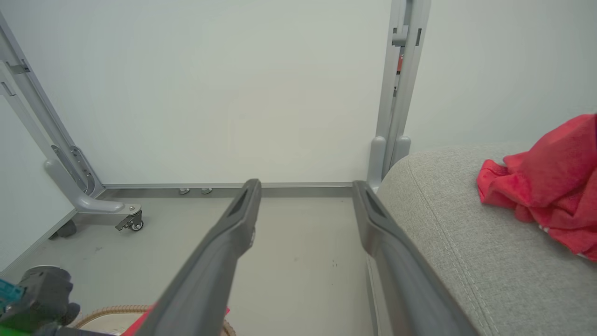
Assess if the grey seat at (466, 242) is at a larger distance from the camera than the surface at (357, 43).
A) Yes
B) No
Answer: B)
the surface at (71, 213) further from lens than the surface at (111, 188)
A) No
B) Yes
Answer: A)
For this image, is the surface at (122, 14) less than 100 centimeters away from the camera?
A) Yes
B) No
Answer: A)
Looking at this photo, would you say the surface at (394, 247) is nearer to the camera than the surface at (354, 152)?
A) Yes
B) No
Answer: A)
does the camera sit more than 100 centimeters from the surface at (312, 324)
A) Yes
B) No
Answer: B)
The grey seat at (466, 242) is how far from the surface at (312, 324)?
A) 36 centimeters
B) 145 centimeters
C) 72 centimeters
D) 291 centimeters
Answer: A)
